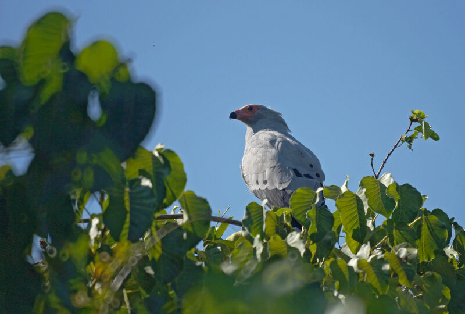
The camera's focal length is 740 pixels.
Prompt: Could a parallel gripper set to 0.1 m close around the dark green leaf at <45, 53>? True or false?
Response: True

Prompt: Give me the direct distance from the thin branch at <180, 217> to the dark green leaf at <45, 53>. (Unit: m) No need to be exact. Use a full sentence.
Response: A string stretched from the thin branch at <180, 217> to the dark green leaf at <45, 53> would measure 0.5 m.

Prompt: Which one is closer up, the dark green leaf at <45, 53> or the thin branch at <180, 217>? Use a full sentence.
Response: Between the thin branch at <180, 217> and the dark green leaf at <45, 53>, the nearer to the camera turns out to be the dark green leaf.

